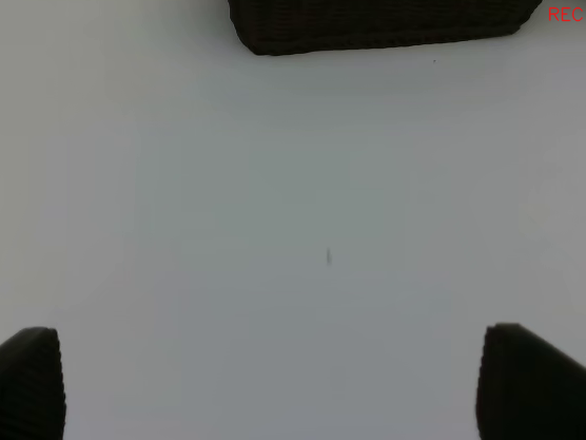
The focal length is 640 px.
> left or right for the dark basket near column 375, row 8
right
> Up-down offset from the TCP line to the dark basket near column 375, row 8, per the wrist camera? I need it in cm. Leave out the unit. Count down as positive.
-1.2
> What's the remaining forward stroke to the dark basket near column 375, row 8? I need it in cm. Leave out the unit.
39.4
